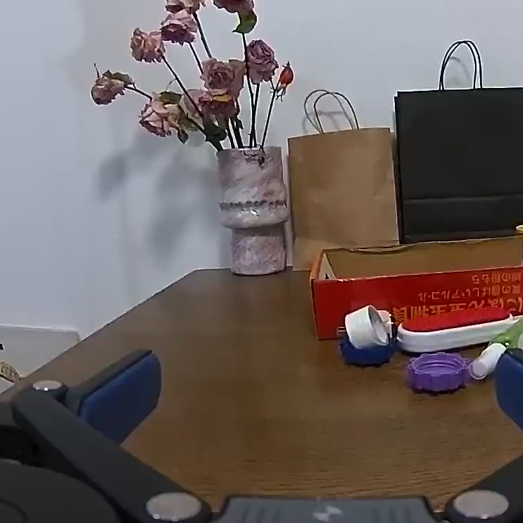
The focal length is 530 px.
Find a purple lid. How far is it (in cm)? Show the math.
Location: (436, 372)
Edges: (405, 372), (468, 372)
Size in pixels = 468 - 405 = 63 px
Real size ≈ 5.4 cm
Depth = focal length × real size / size in pixels = 530 × 5.4 / 63 = 45.4 cm
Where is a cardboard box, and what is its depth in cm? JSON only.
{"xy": [416, 280], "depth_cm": 57.4}
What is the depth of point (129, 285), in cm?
113.5
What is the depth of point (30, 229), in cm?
114.7
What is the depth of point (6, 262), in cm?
116.6
